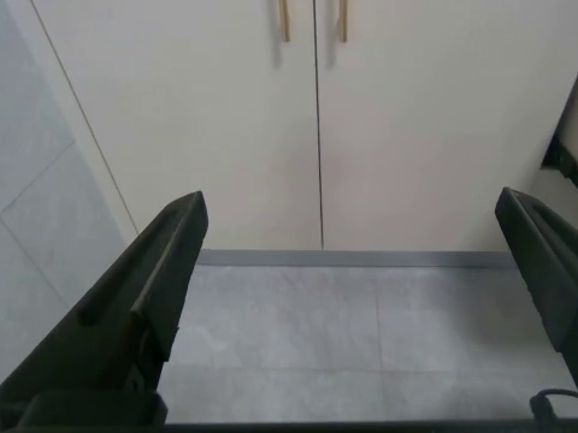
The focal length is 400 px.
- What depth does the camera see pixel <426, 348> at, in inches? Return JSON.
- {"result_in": 32.8}
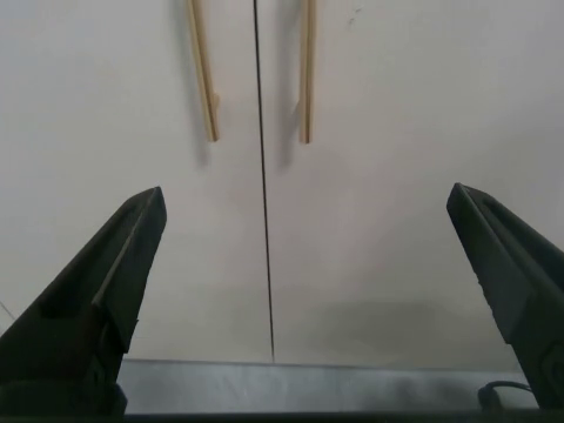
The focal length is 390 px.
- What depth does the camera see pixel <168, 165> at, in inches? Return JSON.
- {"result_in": 14.8}
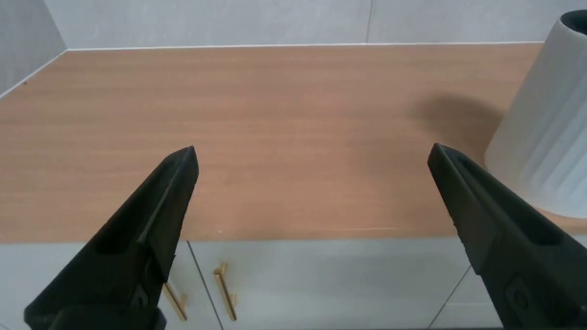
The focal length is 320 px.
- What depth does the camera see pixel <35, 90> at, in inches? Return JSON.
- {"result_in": 25.7}
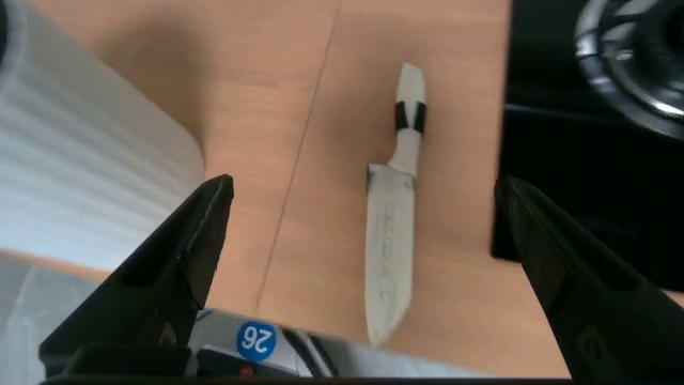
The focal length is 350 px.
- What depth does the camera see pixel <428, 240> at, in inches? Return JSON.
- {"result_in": 13.2}
